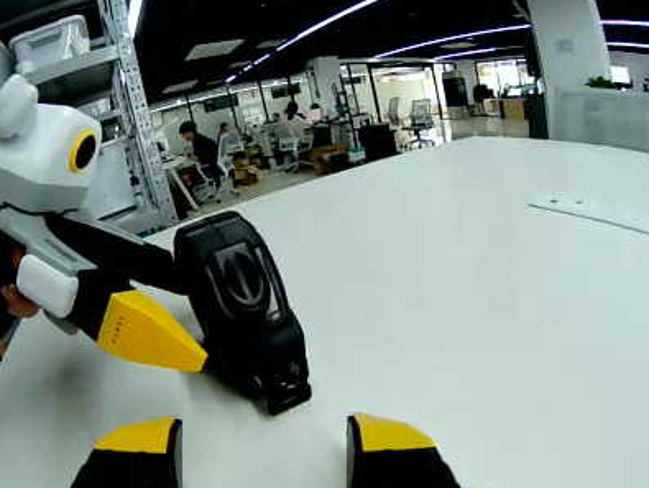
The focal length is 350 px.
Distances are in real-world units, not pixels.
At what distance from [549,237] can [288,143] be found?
5206 mm

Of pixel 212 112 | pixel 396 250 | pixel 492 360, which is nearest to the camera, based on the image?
pixel 492 360

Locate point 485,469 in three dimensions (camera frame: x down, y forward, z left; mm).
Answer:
(84, 104, -66)

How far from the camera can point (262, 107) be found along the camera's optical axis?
17.493 feet

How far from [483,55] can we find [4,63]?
6.645 m

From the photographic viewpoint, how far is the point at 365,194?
51.2 centimetres

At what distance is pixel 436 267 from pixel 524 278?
0.073 meters

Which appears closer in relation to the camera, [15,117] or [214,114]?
[15,117]

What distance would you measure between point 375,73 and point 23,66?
18.360ft

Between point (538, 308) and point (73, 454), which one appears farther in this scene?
point (538, 308)

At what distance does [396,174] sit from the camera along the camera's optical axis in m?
0.610

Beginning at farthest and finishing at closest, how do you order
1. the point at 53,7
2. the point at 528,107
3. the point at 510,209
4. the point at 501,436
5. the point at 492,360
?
the point at 528,107 > the point at 53,7 > the point at 510,209 > the point at 492,360 > the point at 501,436

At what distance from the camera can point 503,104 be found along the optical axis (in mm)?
4820

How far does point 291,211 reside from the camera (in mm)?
503

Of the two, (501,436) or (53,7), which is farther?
(53,7)

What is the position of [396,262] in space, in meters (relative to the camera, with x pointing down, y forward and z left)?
(0.015, 0.287, -0.061)

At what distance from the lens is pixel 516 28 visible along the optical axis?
427.3 cm

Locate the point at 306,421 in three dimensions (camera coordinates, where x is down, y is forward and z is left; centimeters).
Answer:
(8.2, 14.6, 0.6)

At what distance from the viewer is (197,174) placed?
4152 millimetres

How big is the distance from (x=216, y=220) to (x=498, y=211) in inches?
12.18

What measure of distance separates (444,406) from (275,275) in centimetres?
10.3

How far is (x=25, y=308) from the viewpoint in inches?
6.21

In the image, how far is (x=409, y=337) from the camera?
193 millimetres
